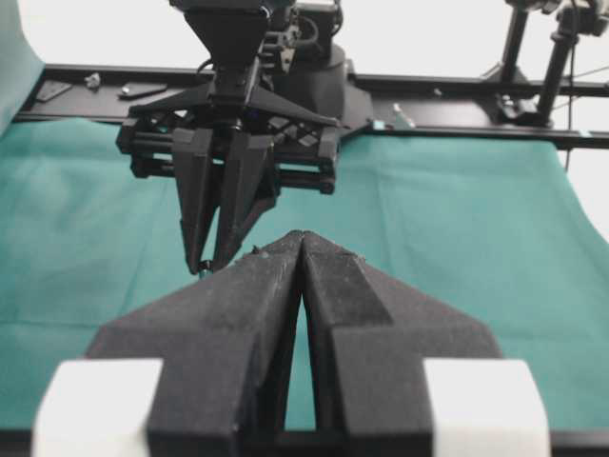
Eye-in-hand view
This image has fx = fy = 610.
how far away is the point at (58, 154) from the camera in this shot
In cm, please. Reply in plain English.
The camera is separated from the point at (58, 154) by 61.2 centimeters.
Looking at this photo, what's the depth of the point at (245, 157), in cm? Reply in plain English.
Relative to the camera, the point at (245, 157) sits at a depth of 31.3 centimeters.
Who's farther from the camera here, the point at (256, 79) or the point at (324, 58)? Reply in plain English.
Measured from the camera, the farther of the point at (256, 79) and the point at (324, 58) is the point at (324, 58).
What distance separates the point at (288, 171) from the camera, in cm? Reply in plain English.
Relative to the camera, the point at (288, 171) sits at a depth of 34.8 centimeters.
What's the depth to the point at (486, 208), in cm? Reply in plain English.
Seen from the camera, the point at (486, 208) lies at a depth of 58.8 centimeters.
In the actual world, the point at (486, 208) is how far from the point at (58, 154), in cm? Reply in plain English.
The distance from the point at (486, 208) to the point at (58, 154) is 43.0 centimeters.
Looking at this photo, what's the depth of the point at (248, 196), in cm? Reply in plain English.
The estimated depth of the point at (248, 196) from the camera is 31.4 centimeters.
